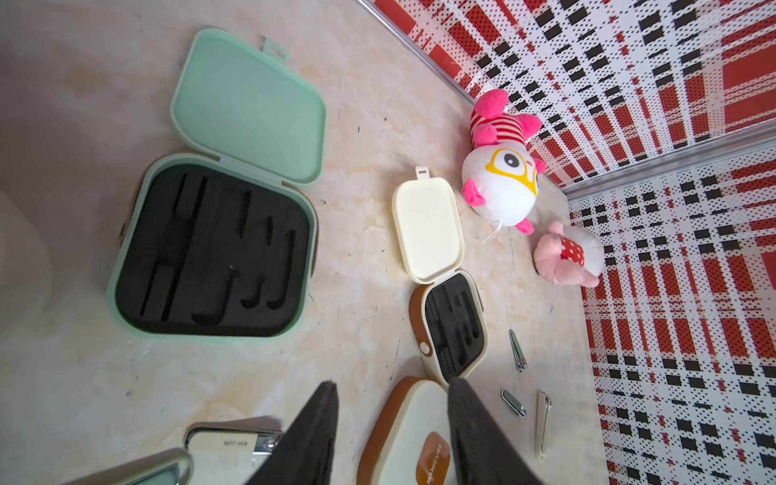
Are my fingertips within 10 cm of the mint green case seen at column 214, row 252?
Answer: No
